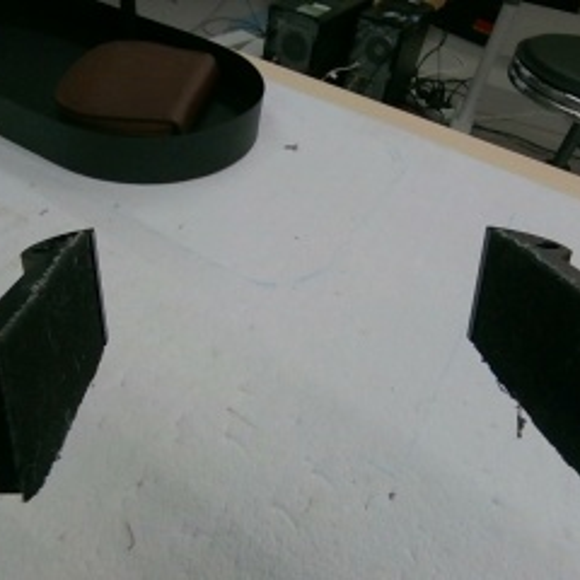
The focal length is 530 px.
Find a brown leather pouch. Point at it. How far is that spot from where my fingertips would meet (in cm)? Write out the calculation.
Where the fingertips would meet: pixel (286, 330), depth ≈ 11.2 cm
Brown leather pouch: pixel (134, 90), depth ≈ 31.6 cm
Forward = object depth − fingertip depth = 31.6 − 11.2 = 20.4 cm
Right of the fingertips ≈ -7.6 cm
Down from the fingertips ≈ -13.0 cm
Distance = √(forward² + right² + down²) = √(20.4² + (-7.6)² + (-13.0)²) = 25.4 cm
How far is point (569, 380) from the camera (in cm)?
8.6
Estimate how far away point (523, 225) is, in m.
0.309
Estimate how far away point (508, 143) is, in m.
1.695
